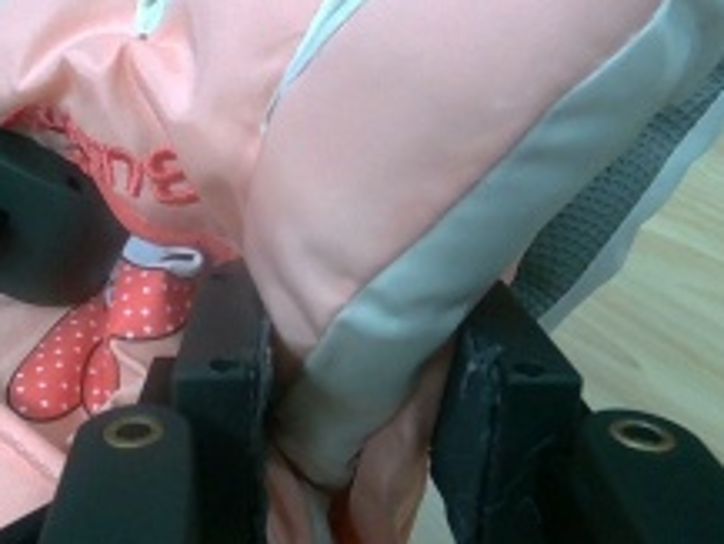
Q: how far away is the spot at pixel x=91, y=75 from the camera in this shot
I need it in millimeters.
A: 105 millimeters or so.
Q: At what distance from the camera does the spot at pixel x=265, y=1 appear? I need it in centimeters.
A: 7.6 centimeters.
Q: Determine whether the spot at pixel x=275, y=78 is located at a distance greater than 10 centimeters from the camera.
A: no
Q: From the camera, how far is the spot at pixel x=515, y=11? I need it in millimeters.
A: It's roughly 63 millimeters from the lens.
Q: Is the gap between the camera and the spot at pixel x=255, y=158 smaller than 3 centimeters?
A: no
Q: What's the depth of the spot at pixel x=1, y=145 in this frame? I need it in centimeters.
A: Its depth is about 10.3 centimeters.
